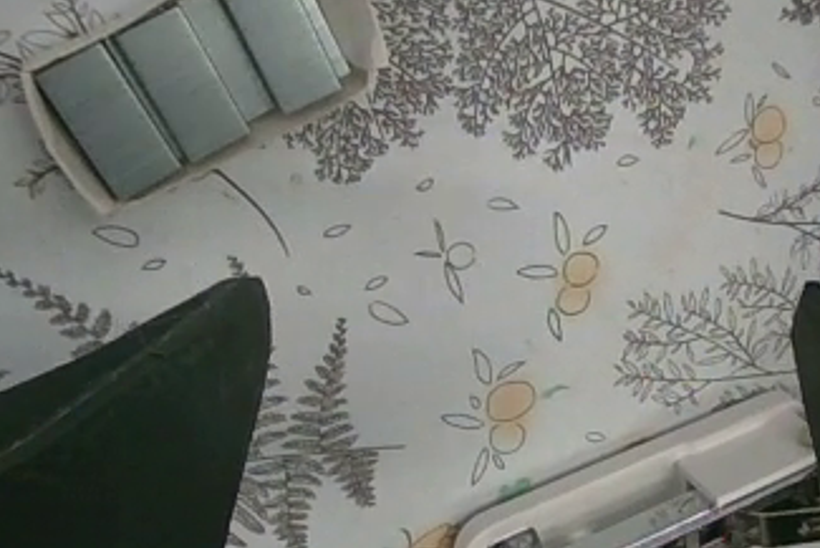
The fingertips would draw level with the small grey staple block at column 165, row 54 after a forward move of 49mm.
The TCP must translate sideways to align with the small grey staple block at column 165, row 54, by 66mm left.
